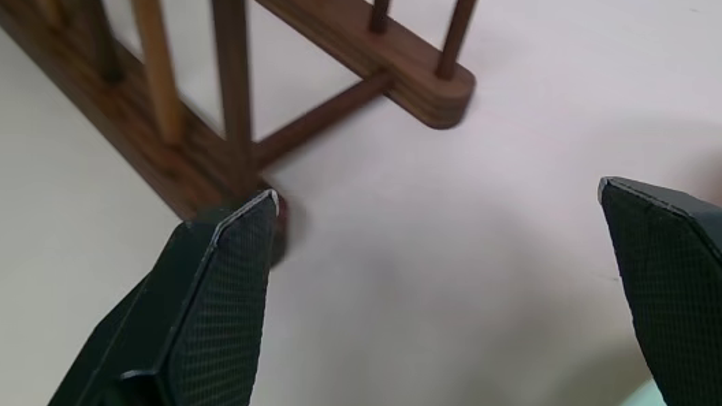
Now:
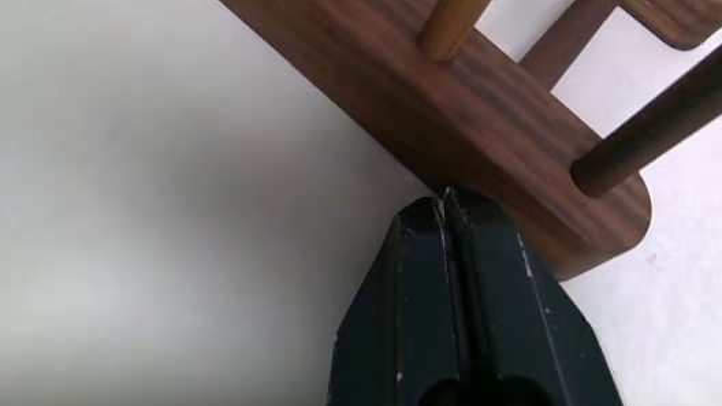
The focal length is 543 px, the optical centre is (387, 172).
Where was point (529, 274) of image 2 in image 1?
on the gripper
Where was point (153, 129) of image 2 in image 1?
[106, 216]
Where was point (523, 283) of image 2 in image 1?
on the gripper
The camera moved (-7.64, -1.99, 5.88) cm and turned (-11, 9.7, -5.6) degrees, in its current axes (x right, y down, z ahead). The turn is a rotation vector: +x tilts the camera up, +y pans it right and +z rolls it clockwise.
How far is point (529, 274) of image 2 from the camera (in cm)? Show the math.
In image 1: it moves with the camera, so can't triangulate
Estimated depth ≈ 6.8 cm
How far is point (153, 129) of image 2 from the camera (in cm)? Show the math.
In image 1: (106, 216)
Lens distortion: small
Without the rotation = (106, 216) rotated by (11, -9.7, 5.6) degrees = (-24, 74)
Shift in x = -24 − 153 = -177 px
Pixels from centre = -24 − 387 = -411 px
Depth = (focal length × move right − pixels from centre × move ahead) / shift = (543 × (-7.64) − (-411) × 5.88) / (-177) = (-4148.52 − (-2416.68)) / (-177) = -1731.84 / (-177) = 9.8 cm
